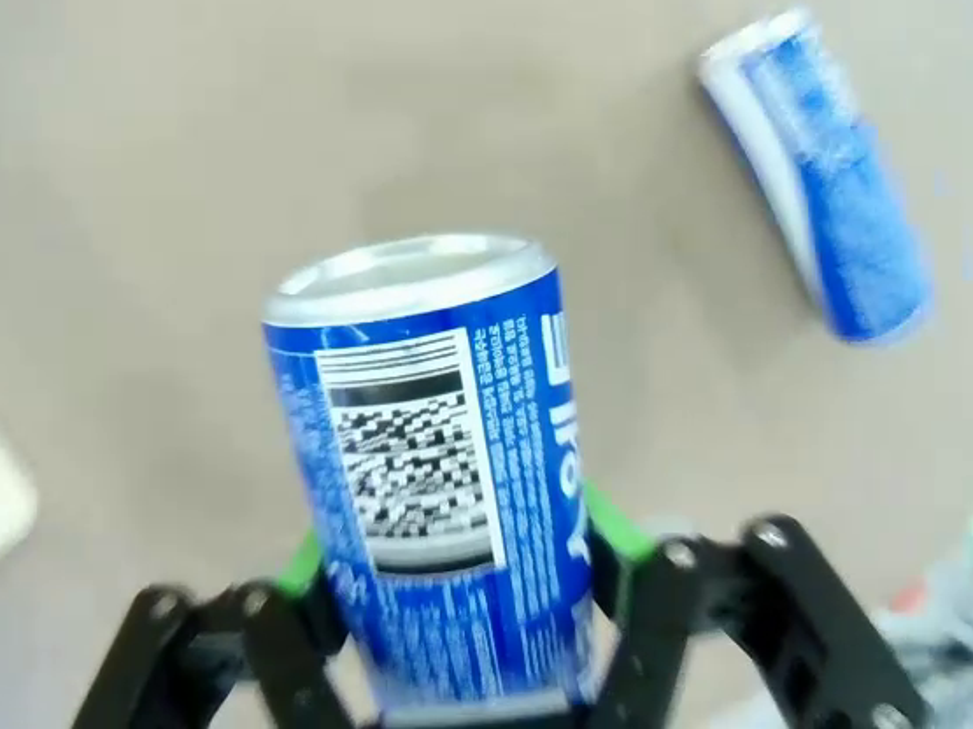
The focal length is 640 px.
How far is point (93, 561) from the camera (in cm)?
27.7
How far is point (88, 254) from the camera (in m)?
0.242
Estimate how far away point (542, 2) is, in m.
0.223
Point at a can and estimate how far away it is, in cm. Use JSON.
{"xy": [419, 353], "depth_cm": 9.5}
